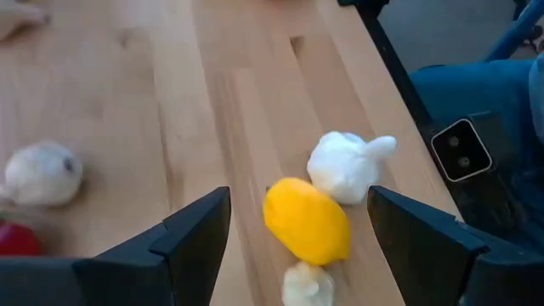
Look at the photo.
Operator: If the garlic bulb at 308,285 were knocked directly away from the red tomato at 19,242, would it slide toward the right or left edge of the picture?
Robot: Right
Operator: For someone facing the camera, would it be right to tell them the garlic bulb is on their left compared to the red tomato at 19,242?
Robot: Yes
